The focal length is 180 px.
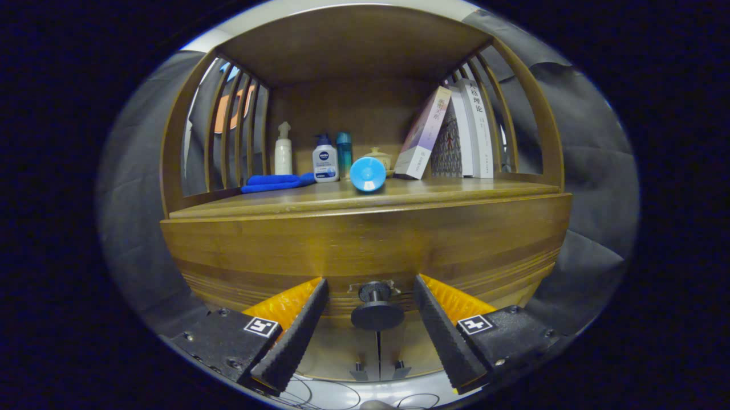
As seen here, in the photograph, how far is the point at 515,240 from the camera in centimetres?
14.1

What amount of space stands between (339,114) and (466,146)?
1.118 ft

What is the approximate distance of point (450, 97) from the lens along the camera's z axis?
0.949ft

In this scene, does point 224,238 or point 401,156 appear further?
point 401,156

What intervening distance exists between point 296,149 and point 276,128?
0.105 m

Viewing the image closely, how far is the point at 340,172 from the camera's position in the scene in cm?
45.4

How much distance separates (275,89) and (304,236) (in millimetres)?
569

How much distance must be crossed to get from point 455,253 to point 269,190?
0.332 m

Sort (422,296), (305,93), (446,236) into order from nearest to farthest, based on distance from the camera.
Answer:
(422,296) → (446,236) → (305,93)

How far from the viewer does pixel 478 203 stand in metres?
0.130

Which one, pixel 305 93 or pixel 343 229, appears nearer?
pixel 343 229

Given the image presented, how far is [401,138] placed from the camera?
0.461 meters

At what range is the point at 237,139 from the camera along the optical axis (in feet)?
0.933

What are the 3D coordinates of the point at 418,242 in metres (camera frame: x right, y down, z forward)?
(0.037, 0.030, 0.134)

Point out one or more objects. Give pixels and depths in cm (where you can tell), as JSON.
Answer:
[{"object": "blue cylinder", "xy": [368, 173], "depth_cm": 15.2}, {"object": "round dark knob", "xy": [376, 310], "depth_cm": 9.9}, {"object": "closed brown wooden drawer", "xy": [365, 250], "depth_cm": 13.3}, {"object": "table", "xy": [456, 191]}]

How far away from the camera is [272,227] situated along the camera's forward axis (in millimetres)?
125

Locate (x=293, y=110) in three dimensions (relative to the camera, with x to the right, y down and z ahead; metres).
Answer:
(-0.221, -0.323, 0.420)

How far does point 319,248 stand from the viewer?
0.429ft
